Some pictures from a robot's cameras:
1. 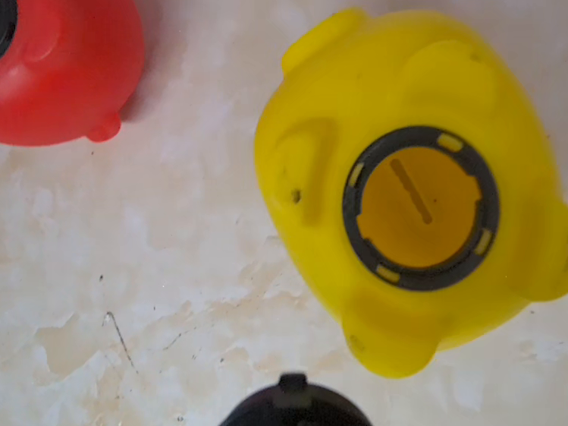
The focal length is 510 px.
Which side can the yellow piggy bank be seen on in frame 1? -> right
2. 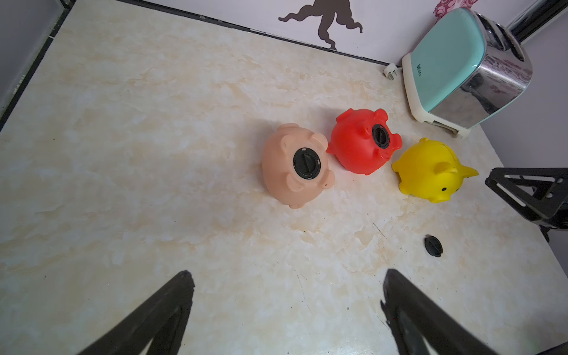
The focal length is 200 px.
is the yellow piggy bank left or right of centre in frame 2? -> right
